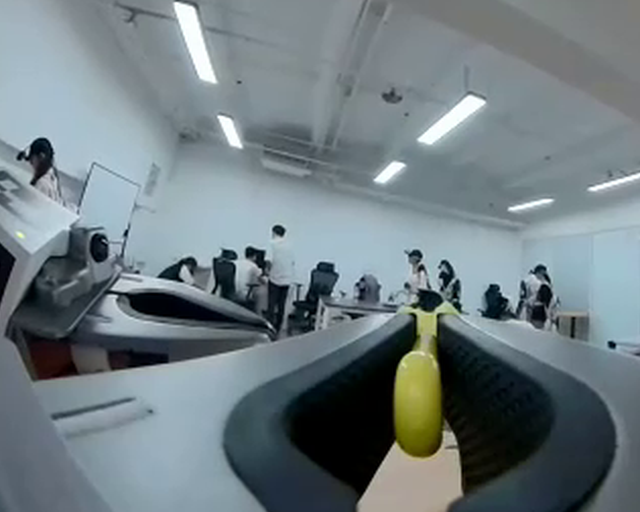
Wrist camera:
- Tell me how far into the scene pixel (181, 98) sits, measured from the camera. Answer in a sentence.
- It's roughly 474 centimetres from the lens.
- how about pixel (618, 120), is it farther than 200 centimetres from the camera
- Yes.
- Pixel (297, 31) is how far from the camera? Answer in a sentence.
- The camera is 274 centimetres from pixel (297, 31).
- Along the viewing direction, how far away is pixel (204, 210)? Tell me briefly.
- 605 centimetres.
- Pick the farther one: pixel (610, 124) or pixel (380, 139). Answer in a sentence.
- Pixel (380, 139) is the farther one.
